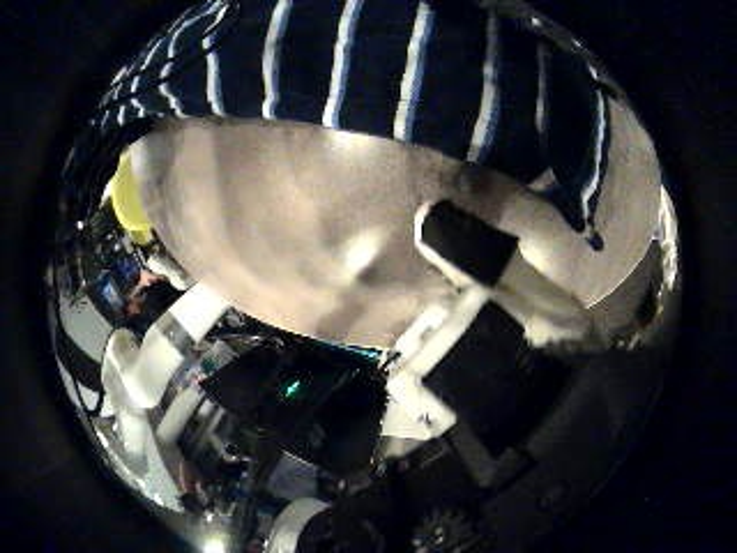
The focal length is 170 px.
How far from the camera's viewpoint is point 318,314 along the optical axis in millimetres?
143

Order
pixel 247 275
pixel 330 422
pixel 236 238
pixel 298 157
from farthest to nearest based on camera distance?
pixel 330 422 → pixel 247 275 → pixel 236 238 → pixel 298 157

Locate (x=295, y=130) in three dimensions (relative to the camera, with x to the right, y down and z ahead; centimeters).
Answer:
(-3.2, -6.8, 6.5)

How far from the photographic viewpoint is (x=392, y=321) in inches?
4.76

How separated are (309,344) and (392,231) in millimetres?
306

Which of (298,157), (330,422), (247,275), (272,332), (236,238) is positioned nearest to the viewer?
(298,157)

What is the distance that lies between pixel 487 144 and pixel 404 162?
1.39 inches

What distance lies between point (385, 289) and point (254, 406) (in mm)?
288

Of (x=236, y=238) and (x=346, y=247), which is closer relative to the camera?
(x=346, y=247)

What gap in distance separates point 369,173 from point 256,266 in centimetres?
11.7

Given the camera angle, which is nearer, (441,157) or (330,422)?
(441,157)

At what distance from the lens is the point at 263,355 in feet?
1.20

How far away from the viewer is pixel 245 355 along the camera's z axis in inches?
14.12

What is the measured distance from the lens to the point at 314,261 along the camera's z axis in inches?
4.30

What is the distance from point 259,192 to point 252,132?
0.119ft

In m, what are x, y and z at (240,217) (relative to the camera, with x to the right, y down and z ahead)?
(-0.088, -0.039, 0.107)

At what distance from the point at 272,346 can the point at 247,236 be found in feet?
1.22

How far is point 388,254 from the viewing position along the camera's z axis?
0.09 metres

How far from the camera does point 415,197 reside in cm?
7.1

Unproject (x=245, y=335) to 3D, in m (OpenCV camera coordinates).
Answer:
(-0.293, 0.158, 0.368)

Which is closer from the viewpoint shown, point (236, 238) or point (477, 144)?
point (477, 144)

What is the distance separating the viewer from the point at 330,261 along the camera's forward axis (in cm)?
10.5

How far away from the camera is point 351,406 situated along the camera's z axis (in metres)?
0.28
